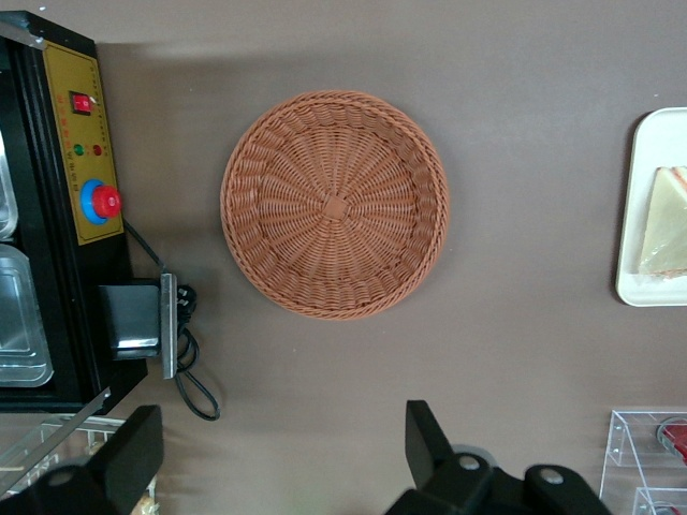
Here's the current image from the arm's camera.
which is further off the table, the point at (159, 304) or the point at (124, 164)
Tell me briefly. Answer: Of the point at (159, 304) and the point at (124, 164), the point at (159, 304) is higher.
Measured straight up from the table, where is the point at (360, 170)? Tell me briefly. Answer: The point at (360, 170) is 1.7 cm above the table.
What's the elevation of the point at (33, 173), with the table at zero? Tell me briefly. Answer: Relative to the table, the height of the point at (33, 173) is 14.5 cm.
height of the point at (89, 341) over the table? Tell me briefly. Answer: Relative to the table, the height of the point at (89, 341) is 12.1 cm.
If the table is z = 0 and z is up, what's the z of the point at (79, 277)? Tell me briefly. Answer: The point at (79, 277) is 12.2 cm above the table.
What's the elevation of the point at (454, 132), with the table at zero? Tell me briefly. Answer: Measured up from the table, the point at (454, 132) is at 0.0 cm.
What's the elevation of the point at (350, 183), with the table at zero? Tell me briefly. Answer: Relative to the table, the height of the point at (350, 183) is 1.7 cm.
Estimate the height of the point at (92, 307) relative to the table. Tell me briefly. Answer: Relative to the table, the height of the point at (92, 307) is 10.4 cm.
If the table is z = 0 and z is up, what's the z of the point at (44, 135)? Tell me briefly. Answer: Measured up from the table, the point at (44, 135) is at 13.4 cm.
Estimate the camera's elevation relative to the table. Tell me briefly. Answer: The lens's height over the table is 58.9 cm.
